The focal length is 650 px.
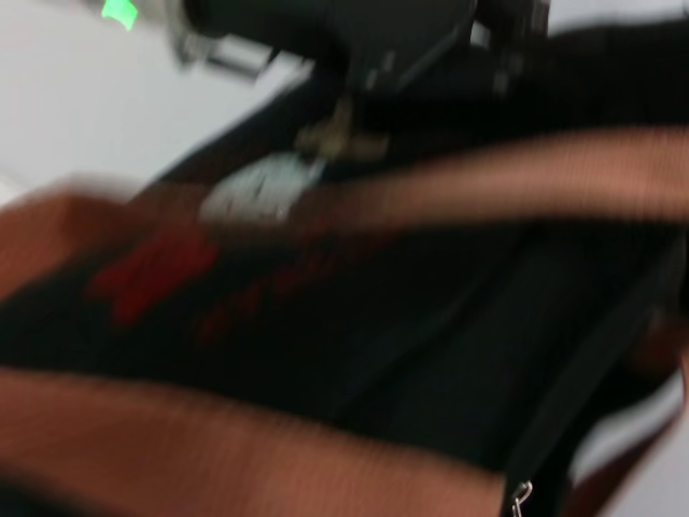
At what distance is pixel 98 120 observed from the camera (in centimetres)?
61.7

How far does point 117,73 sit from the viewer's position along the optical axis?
0.617m

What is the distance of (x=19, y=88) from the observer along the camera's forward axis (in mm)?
625
